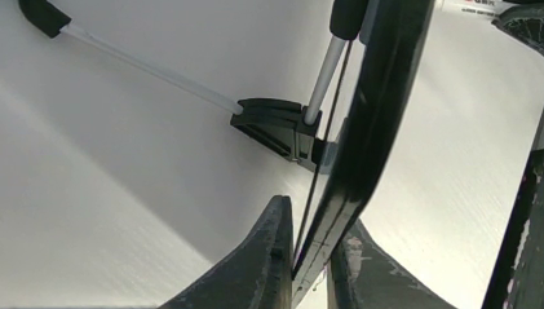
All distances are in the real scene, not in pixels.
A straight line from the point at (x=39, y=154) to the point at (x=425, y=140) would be 24.0cm long.
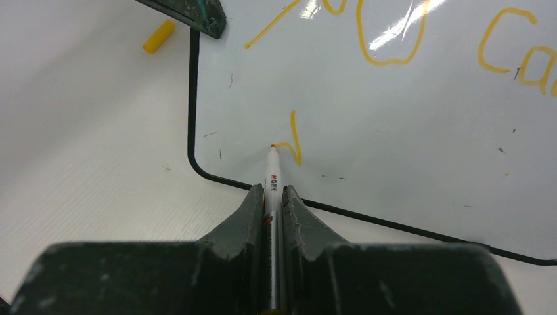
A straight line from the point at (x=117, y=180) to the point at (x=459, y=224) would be 28.1cm long.
